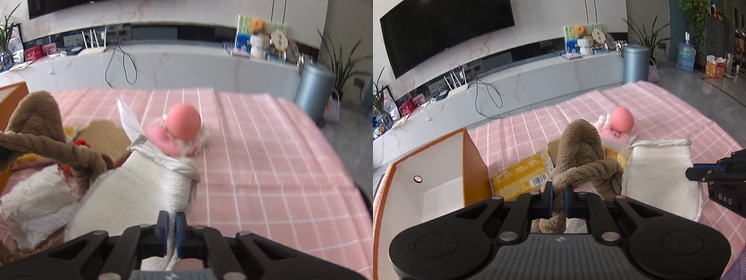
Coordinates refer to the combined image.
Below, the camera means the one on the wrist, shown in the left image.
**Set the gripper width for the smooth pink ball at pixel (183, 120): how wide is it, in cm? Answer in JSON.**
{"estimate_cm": 5.4}

